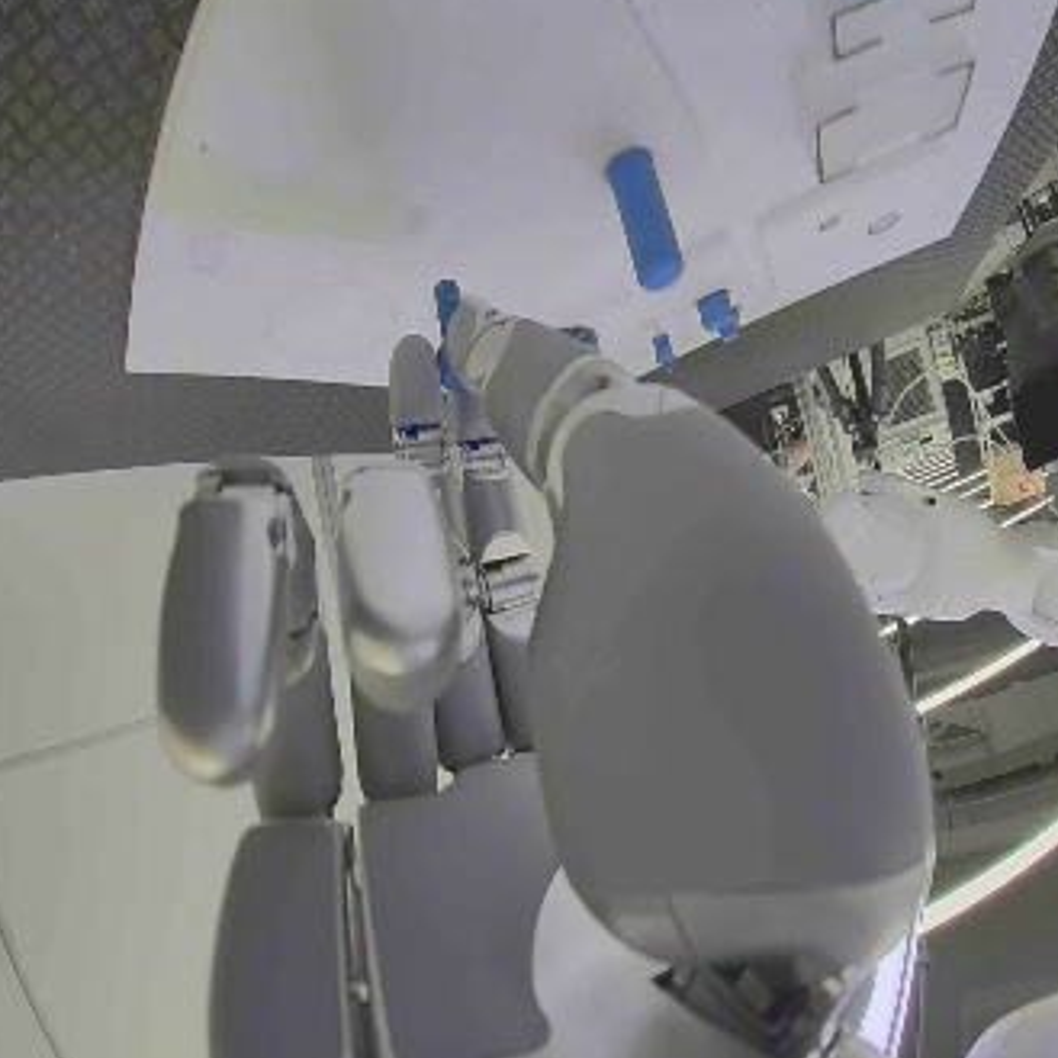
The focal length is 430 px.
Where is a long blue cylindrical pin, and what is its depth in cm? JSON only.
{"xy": [635, 184], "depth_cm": 13.1}
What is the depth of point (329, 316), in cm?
17.1
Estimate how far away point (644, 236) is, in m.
0.130
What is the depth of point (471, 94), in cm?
10.0
